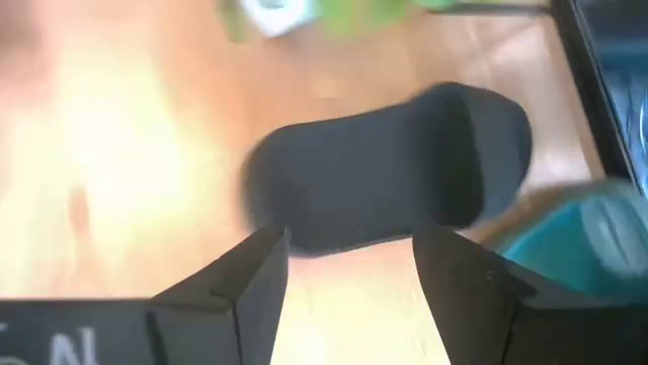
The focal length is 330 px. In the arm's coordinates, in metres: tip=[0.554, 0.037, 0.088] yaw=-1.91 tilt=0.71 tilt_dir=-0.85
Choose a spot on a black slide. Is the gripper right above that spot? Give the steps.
Black slide: at (354, 176)
Going straight down, the gripper lands at: (284, 247)
Offset right in the picture ≈ 0.044 m
Offset up in the picture ≈ 0.045 m
Picture right, in the arm's axes = (cos(yaw), sin(yaw)) = (cos(-1.91), sin(-1.91)) = (-0.333, -0.943)
Picture up, in the arm's axes = (-sin(yaw), cos(yaw)) = (0.943, -0.333)
Move = offset right · picture right + offset up · picture up = 0.044 · (-0.333, -0.943) + 0.045 · (0.943, -0.333) = (0.028, -0.056) m
Goal = tip + move = (0.554, 0.037) + (0.028, -0.056) = (0.582, -0.019) m
Distance to move = √(0.028² + (-0.056)²) = 0.063 m
Lined up (within 0.02 m)? 0.063 ≥ 0.02, so no
